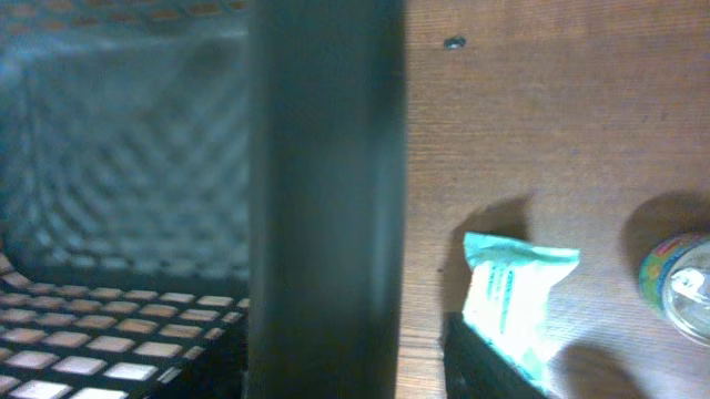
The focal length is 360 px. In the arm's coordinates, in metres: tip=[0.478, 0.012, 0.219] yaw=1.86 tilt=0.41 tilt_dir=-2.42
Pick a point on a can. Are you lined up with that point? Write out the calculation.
Can: at (673, 276)
Where the gripper would land: (398, 222)
Error right in the image ≈ 0.196 m
Error up in the image ≈ -0.029 m
Image right, in the arm's axes = (cos(yaw), sin(yaw)) = (cos(1.86), sin(1.86)) = (-0.285, 0.958)
Image up, in the arm's axes = (-sin(yaw), cos(yaw)) = (-0.958, -0.285)
Move = error right × image right + error up × image up = 0.196 × (-0.285, 0.958) + (-0.029) × (-0.958, -0.285) = (-0.028, 0.196) m
Goal = tip + move = (0.478, 0.012) + (-0.028, 0.196) = (0.450, 0.208) m
Distance to move = √((-0.028)² + 0.196²) = 0.198 m
Lined up (within 0.02 m)? 0.198 ≥ 0.02, so no
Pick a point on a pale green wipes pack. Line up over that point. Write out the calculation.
Pale green wipes pack: at (518, 269)
Where the gripper would land: (398, 222)
Error right in the image ≈ 0.089 m
Error up in the image ≈ -0.027 m
Image right, in the arm's axes = (cos(yaw), sin(yaw)) = (cos(1.86), sin(1.86)) = (-0.285, 0.958)
Image up, in the arm's axes = (-sin(yaw), cos(yaw)) = (-0.958, -0.285)
Move = error right × image right + error up × image up = 0.089 × (-0.285, 0.958) + (-0.027) × (-0.958, -0.285) = (0.001, 0.093) m
Goal = tip + move = (0.478, 0.012) + (0.001, 0.093) = (0.479, 0.105) m
Distance to move = √(0.001² + 0.093²) = 0.093 m
Lined up to begin with (within 0.02 m)? 0.093 ≥ 0.02, so no
